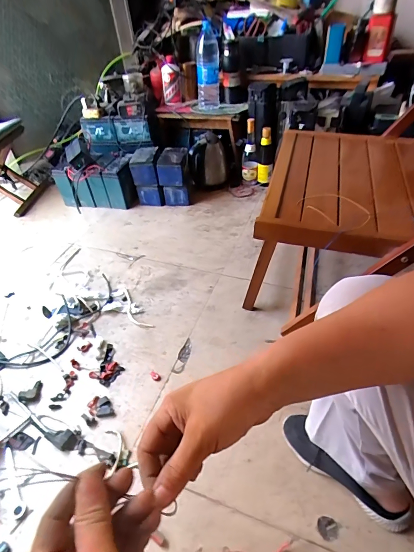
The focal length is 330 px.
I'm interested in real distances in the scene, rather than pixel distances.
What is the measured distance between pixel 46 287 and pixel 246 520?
881mm

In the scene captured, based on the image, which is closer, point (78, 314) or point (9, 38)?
point (78, 314)

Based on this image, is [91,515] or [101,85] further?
[101,85]

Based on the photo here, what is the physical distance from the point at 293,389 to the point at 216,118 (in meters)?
1.328

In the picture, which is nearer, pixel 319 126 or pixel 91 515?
pixel 91 515

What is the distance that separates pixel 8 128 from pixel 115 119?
0.462 metres

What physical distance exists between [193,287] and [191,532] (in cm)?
61.6

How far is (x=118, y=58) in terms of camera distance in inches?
59.15

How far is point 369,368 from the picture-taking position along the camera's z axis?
0.957 feet

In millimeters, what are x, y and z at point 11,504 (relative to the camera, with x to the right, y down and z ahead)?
(-382, 446, 651)

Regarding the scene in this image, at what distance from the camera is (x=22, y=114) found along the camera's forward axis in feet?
4.952

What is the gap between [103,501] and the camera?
22.4cm

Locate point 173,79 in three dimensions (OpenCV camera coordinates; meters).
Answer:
(-0.146, -0.844, 1.432)

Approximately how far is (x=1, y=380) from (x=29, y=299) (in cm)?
28.8

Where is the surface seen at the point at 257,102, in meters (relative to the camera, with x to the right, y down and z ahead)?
(0.200, -0.691, 1.331)

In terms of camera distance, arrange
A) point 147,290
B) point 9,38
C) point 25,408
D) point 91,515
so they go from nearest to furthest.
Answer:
point 91,515, point 25,408, point 147,290, point 9,38

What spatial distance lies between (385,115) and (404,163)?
367 millimetres

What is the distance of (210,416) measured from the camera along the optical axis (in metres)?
0.257

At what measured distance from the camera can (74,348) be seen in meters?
0.907

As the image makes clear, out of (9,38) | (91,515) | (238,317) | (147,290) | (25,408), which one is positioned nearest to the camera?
(91,515)

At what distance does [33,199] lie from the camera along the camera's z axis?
155.3 cm

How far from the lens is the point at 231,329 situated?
3.026 ft

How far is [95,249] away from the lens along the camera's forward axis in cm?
124.0
